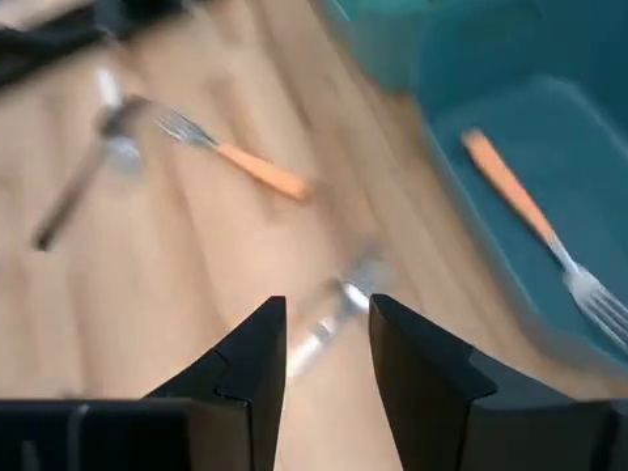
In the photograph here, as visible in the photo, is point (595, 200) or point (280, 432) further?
point (595, 200)

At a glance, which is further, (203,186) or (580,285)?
(203,186)

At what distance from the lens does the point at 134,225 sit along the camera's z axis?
1.387 ft

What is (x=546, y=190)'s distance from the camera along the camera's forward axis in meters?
0.369

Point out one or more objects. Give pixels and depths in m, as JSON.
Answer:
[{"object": "orange-handled fork", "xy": [531, 224], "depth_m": 0.352}]

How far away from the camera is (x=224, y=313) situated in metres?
0.374

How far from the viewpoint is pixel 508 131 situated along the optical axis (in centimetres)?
39.2

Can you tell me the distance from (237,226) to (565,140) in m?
0.303

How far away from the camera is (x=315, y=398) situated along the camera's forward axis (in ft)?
1.103

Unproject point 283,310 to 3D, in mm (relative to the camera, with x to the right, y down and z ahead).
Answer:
(-7, 17, 94)

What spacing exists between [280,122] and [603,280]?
31.6 centimetres

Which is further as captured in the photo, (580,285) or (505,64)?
(505,64)

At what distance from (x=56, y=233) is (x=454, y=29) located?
42.2 cm

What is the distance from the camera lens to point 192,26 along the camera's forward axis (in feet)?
1.685

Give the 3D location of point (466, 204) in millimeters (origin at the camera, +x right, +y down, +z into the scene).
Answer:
(112, -23, 320)

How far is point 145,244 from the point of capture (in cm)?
41.3

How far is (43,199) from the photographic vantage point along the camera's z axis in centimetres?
45.5
